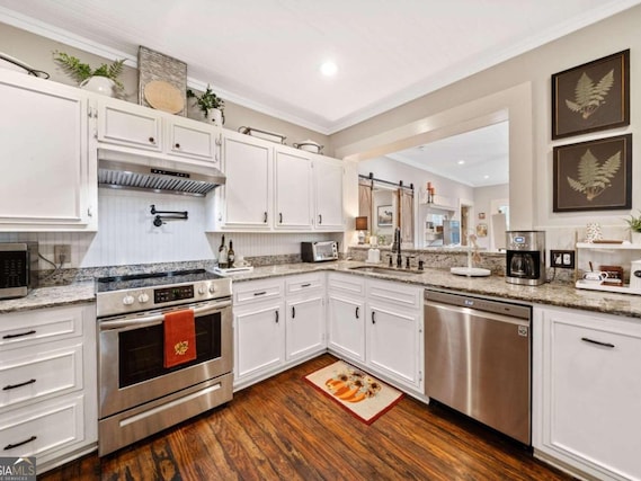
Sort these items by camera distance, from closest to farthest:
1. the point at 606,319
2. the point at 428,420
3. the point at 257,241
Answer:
the point at 606,319 → the point at 428,420 → the point at 257,241

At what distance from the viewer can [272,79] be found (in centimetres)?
265

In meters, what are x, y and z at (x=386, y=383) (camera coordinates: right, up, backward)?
(0.59, -1.26, -2.35)

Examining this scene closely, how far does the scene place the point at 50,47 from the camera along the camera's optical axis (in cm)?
200

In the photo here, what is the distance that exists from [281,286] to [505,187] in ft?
25.3

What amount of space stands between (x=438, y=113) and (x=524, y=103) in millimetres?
711

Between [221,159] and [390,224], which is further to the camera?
[390,224]

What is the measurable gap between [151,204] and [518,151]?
314cm

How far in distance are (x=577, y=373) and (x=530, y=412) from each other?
1.20ft

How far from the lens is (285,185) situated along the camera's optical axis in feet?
9.86

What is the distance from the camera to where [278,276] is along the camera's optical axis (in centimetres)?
248

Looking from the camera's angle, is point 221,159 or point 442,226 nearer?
point 221,159

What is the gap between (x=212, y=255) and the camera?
281 centimetres

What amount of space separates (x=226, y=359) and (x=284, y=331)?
59cm

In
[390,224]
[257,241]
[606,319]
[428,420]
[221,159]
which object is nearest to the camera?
[606,319]

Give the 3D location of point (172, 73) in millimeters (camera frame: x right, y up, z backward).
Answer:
(-1279, 1448, -2359)

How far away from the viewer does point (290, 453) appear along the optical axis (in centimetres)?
165

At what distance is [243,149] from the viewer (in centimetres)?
266

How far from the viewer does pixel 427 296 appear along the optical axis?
200cm

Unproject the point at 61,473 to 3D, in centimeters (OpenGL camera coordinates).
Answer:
(-145, -130, -153)

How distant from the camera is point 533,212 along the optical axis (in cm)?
205

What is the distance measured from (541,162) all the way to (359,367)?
7.58 feet

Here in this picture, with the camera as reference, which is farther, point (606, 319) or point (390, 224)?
point (390, 224)
